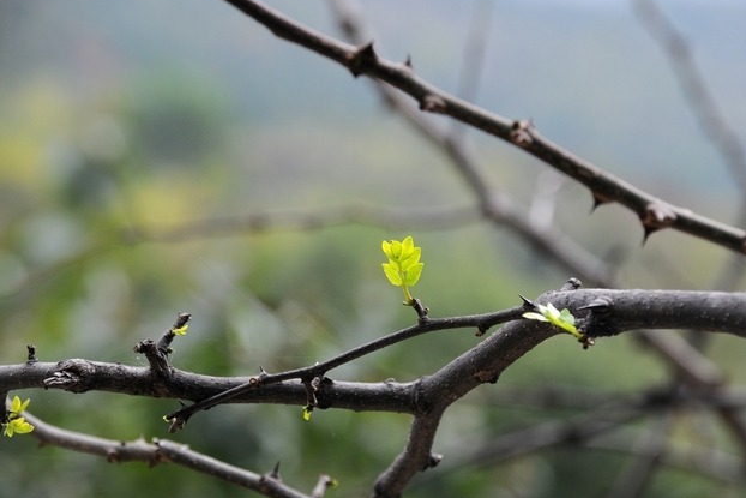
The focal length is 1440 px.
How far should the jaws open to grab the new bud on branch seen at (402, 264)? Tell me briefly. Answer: The new bud on branch seen at (402, 264) measures 14 mm across.
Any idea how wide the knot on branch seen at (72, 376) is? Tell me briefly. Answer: The true width of the knot on branch seen at (72, 376) is 11 mm.
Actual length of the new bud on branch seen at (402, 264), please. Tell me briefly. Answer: The longest visible dimension of the new bud on branch seen at (402, 264) is 23 mm.
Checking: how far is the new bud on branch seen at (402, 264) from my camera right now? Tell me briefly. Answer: From the lens, the new bud on branch seen at (402, 264) is about 510 mm away.
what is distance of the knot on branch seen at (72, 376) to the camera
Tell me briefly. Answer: In camera coordinates, the knot on branch seen at (72, 376) has a depth of 486 mm.
